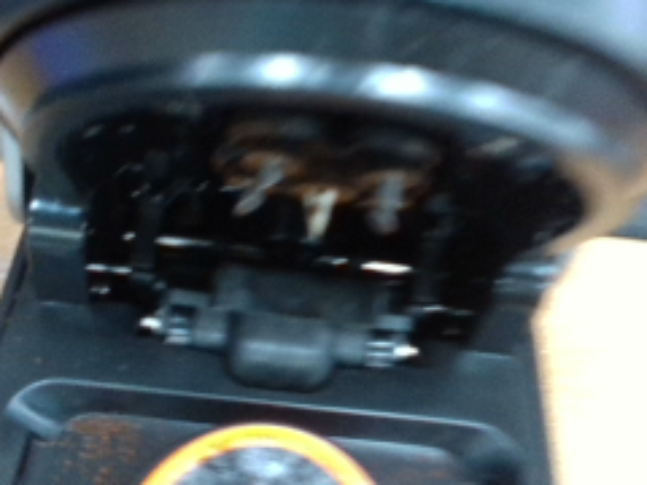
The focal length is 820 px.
est. distance point <489, 130> to the raised lid at pixel <327, 192> (centimetres): 4.1
lens-to-raised lid at pixel <327, 192> distance (centimetres): 13.0
sensor-to-point <489, 130> distance (centimetres): 9.4
point <505, 222> camera range (centimetres): 16.1
front-most of point <203, 25>, point <146, 243>: point <203, 25>
